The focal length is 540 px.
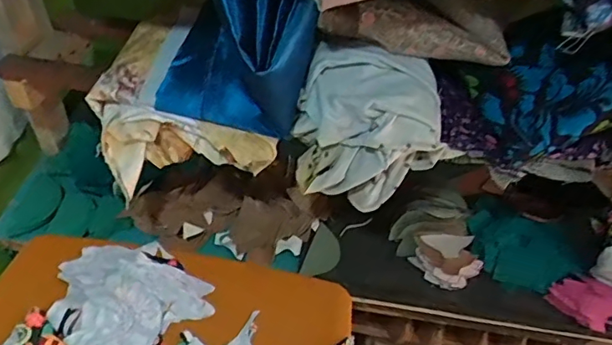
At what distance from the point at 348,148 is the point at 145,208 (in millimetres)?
394

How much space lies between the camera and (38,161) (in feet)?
3.292

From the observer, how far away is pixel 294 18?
63.6cm

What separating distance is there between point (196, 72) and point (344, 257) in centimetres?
38.0

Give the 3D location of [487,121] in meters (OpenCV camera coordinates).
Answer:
(0.229, -0.064, 0.675)

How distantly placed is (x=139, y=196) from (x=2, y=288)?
0.248m

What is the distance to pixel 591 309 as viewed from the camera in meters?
0.815

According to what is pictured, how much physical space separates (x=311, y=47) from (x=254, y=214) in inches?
13.25

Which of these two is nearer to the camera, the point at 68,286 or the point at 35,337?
the point at 35,337

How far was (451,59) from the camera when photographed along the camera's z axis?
69.7 cm

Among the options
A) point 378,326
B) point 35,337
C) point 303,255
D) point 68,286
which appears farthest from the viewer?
point 378,326

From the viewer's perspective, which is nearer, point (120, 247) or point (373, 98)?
point (373, 98)

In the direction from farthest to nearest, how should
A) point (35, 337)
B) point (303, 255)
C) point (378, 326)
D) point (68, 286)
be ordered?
1. point (378, 326)
2. point (303, 255)
3. point (68, 286)
4. point (35, 337)

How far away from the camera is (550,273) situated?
0.852 meters

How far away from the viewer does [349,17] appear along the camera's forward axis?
661 millimetres

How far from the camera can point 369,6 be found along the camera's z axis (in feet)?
2.122

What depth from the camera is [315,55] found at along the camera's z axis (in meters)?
0.696

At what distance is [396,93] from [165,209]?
1.452 feet

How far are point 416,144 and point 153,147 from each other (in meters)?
0.346

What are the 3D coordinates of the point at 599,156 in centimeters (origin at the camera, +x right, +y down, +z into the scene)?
(37.7, -2.1, 68.7)

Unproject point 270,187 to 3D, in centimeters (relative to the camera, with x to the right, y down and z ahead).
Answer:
(-6.5, 2.8, 97.8)

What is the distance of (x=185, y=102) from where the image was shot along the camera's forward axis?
2.219ft

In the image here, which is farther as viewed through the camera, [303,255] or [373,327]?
[373,327]
